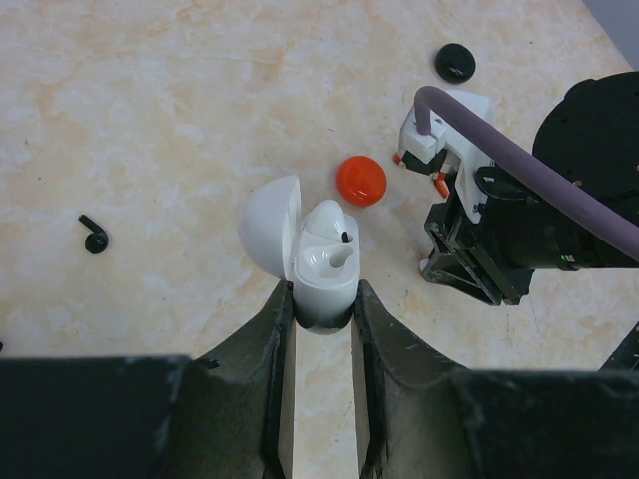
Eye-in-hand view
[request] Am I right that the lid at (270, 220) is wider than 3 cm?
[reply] no
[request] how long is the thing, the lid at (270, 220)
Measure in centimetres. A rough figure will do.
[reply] 3 cm
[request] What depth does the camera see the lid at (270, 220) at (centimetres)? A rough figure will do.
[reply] 12 cm
